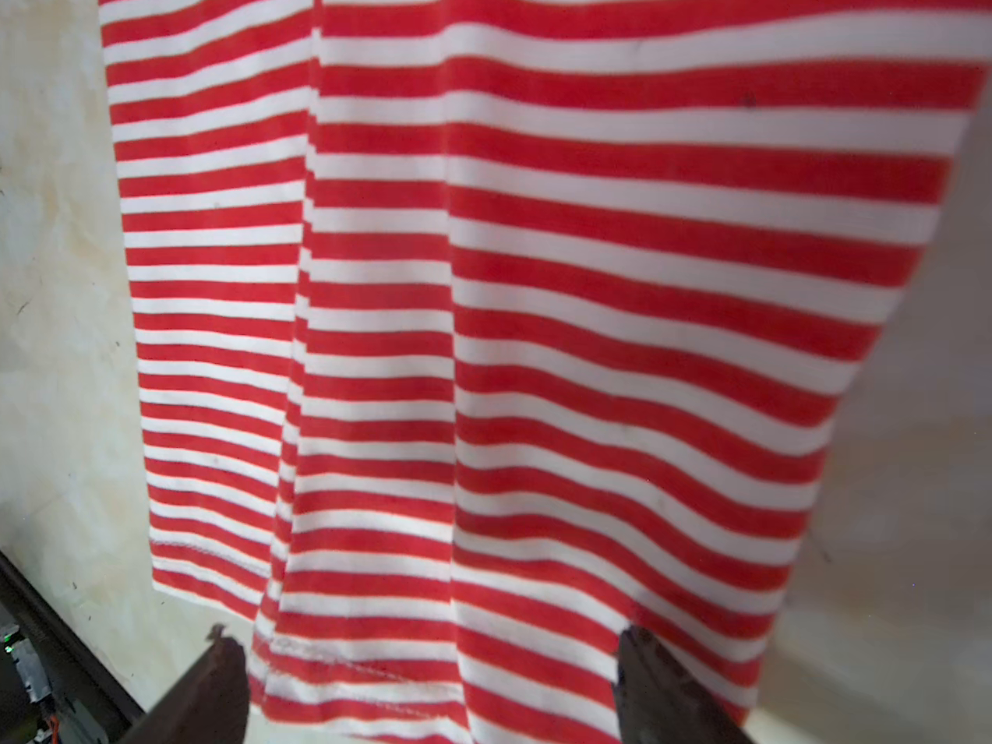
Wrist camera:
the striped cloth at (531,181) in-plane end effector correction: right: 1.6 cm and up: 7.5 cm
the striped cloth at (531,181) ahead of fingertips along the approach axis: 3.1 cm
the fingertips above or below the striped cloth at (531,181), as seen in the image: below
